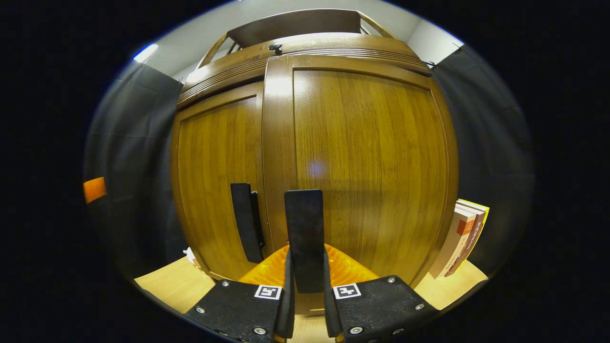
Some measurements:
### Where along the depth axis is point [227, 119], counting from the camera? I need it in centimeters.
Around 23.0cm.

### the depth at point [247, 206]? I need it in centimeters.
Around 19.2cm.

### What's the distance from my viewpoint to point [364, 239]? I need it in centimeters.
Around 17.2cm.

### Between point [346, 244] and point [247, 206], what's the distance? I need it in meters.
Around 0.144m.

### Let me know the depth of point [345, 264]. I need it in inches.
Around 3.7in.

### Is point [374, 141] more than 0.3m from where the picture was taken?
No.

